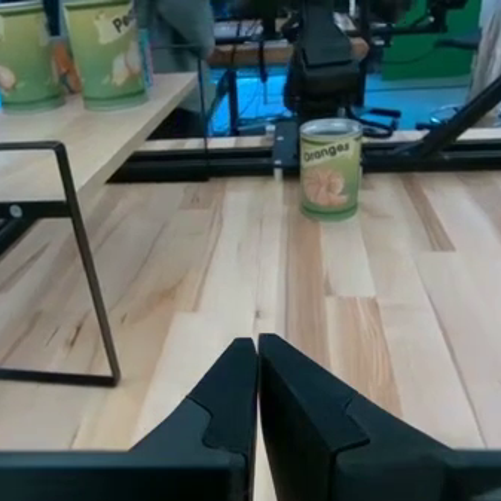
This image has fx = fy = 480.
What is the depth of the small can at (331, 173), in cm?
52.3
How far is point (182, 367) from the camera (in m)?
0.367
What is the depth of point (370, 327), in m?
0.388
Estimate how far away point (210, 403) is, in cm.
7.1
